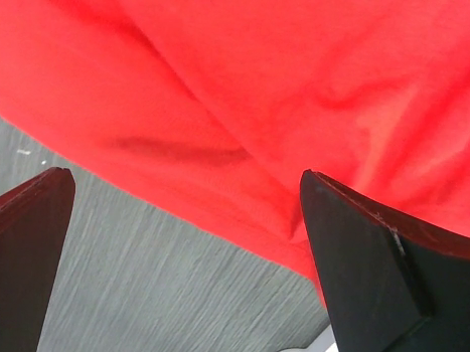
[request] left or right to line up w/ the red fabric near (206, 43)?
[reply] Right
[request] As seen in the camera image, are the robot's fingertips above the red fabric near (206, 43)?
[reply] No
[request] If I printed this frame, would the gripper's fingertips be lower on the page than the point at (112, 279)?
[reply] No
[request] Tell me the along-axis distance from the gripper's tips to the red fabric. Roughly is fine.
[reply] 94mm
